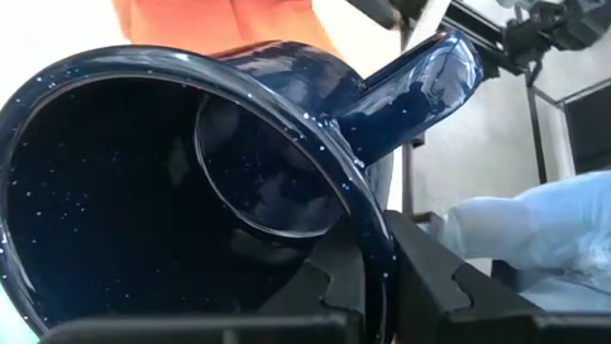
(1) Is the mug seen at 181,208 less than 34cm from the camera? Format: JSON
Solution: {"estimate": true}
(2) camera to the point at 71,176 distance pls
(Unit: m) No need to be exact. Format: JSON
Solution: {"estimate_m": 0.12}
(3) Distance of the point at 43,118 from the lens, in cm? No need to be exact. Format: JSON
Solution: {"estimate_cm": 10}
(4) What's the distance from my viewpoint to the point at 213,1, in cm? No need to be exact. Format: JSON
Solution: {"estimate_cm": 44}
